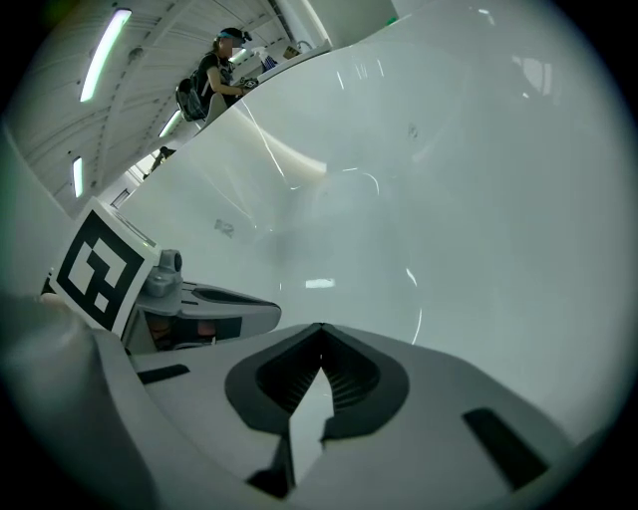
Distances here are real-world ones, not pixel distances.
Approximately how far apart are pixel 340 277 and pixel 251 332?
0.859ft

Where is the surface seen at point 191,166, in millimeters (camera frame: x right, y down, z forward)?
(-387, -255, 333)

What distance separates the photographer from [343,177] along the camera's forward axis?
1.959 ft

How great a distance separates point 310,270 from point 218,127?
732 millimetres

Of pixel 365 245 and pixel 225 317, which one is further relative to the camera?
pixel 365 245

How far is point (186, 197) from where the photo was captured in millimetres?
302

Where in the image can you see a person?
(216,75)

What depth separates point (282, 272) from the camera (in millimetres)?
451

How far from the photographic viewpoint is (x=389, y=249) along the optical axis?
0.322m

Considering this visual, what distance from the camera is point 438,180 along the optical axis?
198 millimetres

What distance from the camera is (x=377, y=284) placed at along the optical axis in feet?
0.989

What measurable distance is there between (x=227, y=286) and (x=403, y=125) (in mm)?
543

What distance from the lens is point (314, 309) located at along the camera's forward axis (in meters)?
0.346

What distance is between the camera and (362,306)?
0.295 m

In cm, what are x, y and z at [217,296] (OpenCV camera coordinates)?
(-11.0, 4.8, 13.9)

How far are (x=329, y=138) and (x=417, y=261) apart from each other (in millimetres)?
648

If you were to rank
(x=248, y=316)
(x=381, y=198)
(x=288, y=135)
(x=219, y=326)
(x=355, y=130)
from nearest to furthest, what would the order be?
1. (x=219, y=326)
2. (x=248, y=316)
3. (x=381, y=198)
4. (x=355, y=130)
5. (x=288, y=135)

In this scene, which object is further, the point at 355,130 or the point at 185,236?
the point at 355,130
